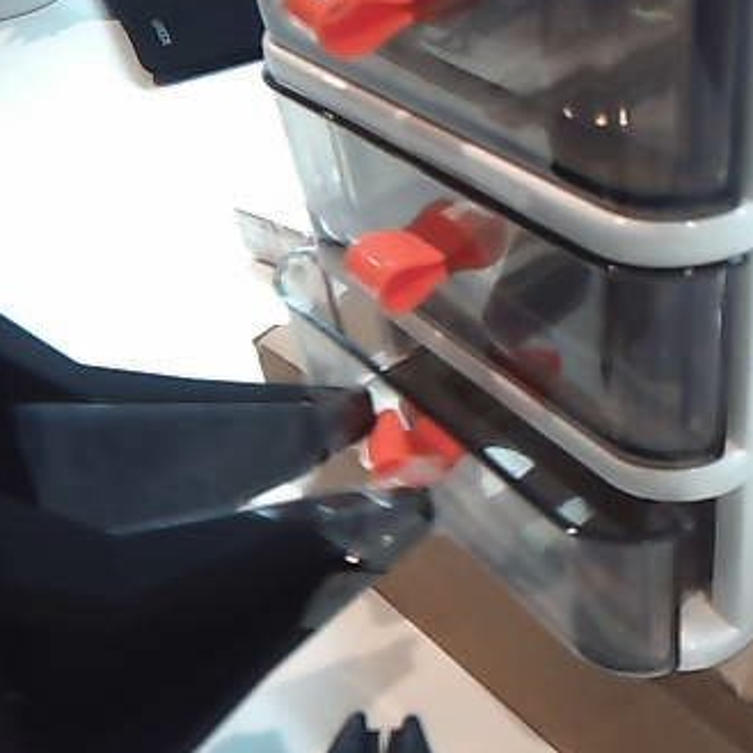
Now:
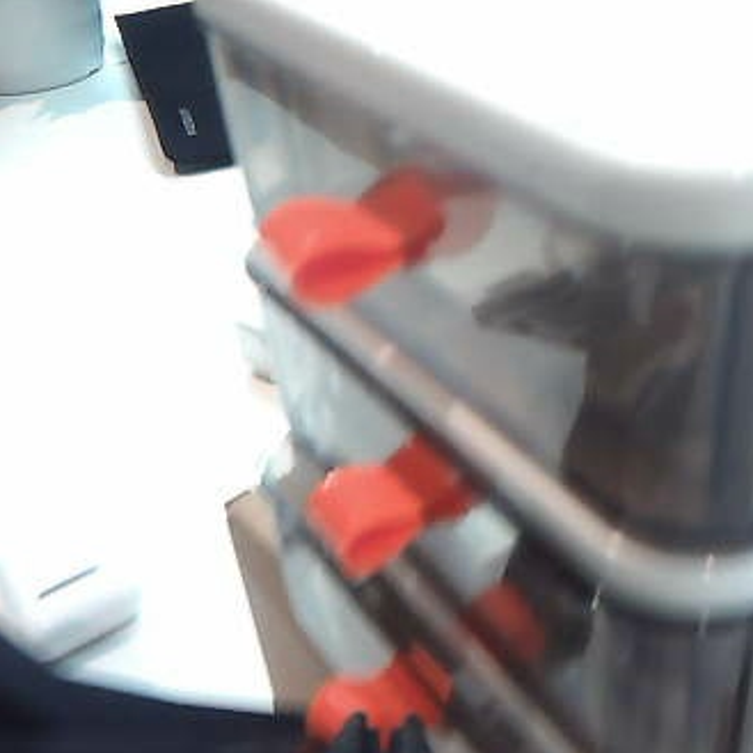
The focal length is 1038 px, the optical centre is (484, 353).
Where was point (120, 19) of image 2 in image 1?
out of view
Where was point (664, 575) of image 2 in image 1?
[655, 234]
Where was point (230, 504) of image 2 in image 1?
[259, 338]
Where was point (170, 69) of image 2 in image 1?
out of view
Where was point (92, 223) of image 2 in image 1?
[80, 136]
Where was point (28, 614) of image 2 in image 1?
hidden
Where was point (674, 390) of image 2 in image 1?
[653, 66]
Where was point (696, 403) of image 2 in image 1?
[673, 74]
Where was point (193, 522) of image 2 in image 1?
hidden
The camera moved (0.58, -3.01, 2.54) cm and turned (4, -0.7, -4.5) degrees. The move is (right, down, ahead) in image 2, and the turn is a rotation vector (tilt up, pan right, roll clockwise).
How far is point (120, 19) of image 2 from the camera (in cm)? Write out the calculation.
Match in image 1: out of view, so can't triangulate
Depth: about 95.7 cm
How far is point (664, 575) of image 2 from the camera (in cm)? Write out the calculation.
Match in image 1: (655, 234)
Lens distortion: small
Corrected for the turn = (655, 234) rotated by (-4, 0.7, 4.5) degrees = (673, 321)
Disparity in y = 321 - 575 = -254 px
Pixels from centre = 321 - 353 = -32 px
Depth = (focal length * move down - pixels from centre * move ahead) / disparity = (1038 * (-3.01) - (-32) * 2.54) / (-254) = (-3124.38 - (-81.28)) / (-254) = -3043.1 / (-254) = 12.0 cm
